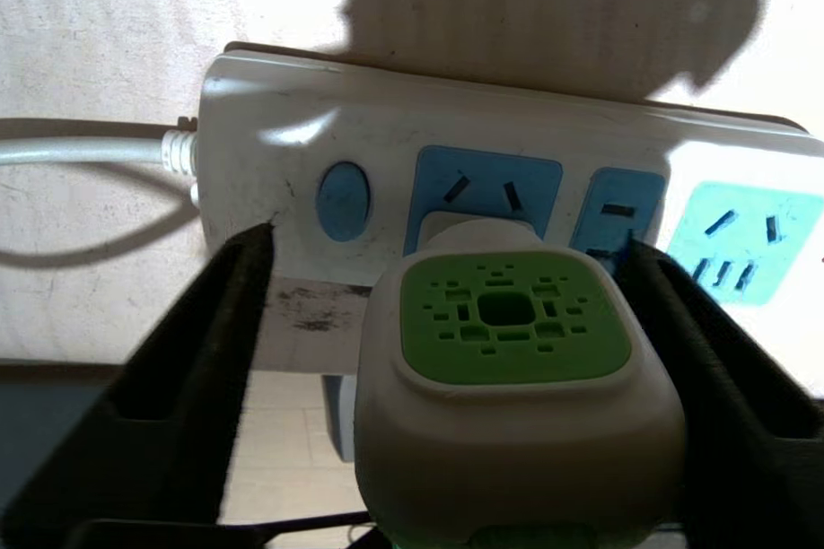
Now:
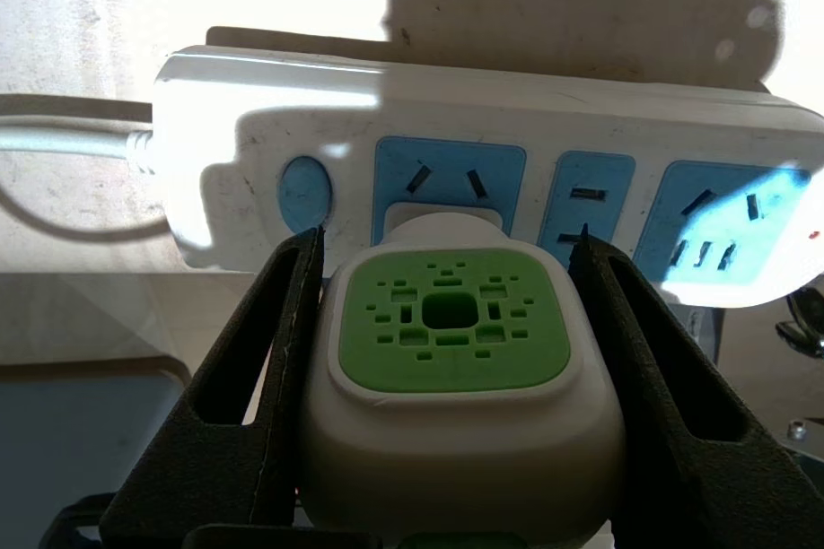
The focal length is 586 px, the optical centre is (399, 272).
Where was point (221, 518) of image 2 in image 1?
on the gripper
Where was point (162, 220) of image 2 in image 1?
hidden
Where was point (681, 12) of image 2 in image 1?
hidden
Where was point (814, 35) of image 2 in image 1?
out of view
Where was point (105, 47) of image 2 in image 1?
hidden
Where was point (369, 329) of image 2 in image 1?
on the gripper
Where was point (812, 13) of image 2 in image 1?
out of view
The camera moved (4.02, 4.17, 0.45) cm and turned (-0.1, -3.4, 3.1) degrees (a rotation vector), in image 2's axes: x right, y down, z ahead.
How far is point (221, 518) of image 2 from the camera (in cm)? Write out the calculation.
Match in image 1: it moves with the camera, so can't triangulate
Estimated depth ≈ 6.3 cm
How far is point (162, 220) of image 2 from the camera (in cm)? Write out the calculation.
Match in image 1: hidden, so can't triangulate
Estimated depth ≈ 20.3 cm
